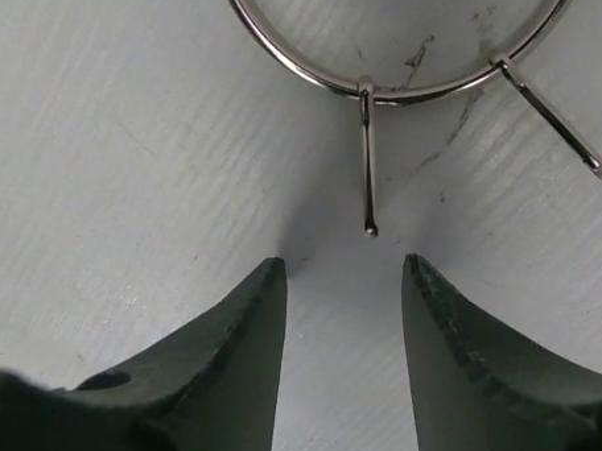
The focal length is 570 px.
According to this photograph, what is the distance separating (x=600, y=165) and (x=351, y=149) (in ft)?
0.196

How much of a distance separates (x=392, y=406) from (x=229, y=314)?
0.086m

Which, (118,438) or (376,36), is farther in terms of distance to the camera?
(376,36)

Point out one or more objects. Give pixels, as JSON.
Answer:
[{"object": "thin metal keyring", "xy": [365, 91]}]

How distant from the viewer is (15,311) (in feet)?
0.573

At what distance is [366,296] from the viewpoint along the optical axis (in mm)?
156

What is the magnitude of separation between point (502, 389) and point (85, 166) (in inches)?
4.86

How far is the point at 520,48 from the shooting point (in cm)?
12.5

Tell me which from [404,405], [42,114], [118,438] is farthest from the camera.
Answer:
[404,405]

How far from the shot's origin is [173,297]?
0.165 m

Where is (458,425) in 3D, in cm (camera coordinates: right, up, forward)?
(2.1, -2.7, 7.5)

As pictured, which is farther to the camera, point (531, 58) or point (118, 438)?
point (531, 58)

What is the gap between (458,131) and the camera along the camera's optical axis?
135 millimetres

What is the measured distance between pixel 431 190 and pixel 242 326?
67mm

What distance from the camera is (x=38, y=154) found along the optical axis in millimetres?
154

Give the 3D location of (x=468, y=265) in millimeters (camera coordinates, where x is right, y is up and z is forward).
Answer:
(45, -11, 149)

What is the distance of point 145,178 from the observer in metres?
0.152

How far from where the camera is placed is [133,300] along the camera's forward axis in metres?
0.167
